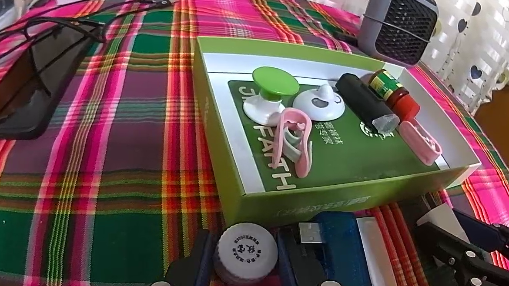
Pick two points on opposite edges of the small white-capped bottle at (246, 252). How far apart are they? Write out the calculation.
Actual size ≈ 2.8 cm
Edges: (240, 285), (253, 223)
Size in pixels = √((253 − 240)² + (285 − 223)²) = 63 px
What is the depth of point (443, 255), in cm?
12.5
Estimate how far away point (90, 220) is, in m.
0.120
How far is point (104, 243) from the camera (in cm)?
11.4
